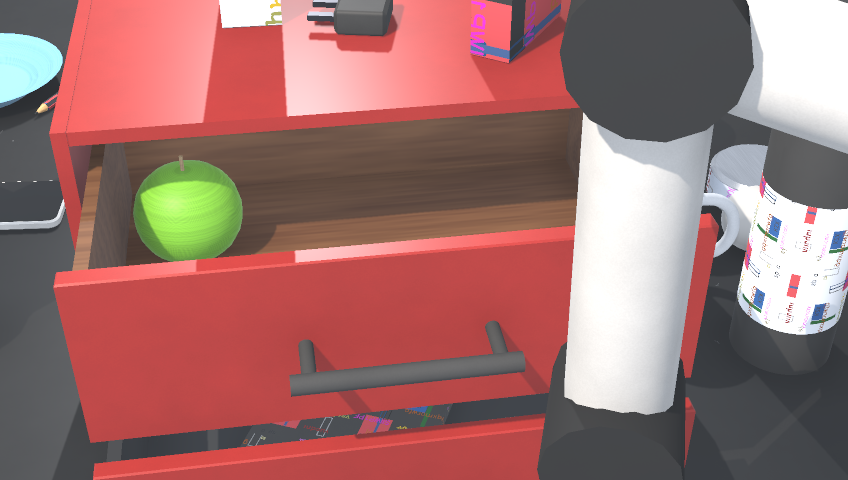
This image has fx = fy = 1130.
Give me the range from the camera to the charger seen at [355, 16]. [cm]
73.9
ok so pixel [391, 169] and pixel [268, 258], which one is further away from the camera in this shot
pixel [391, 169]
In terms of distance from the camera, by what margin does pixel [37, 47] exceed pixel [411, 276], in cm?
67.5
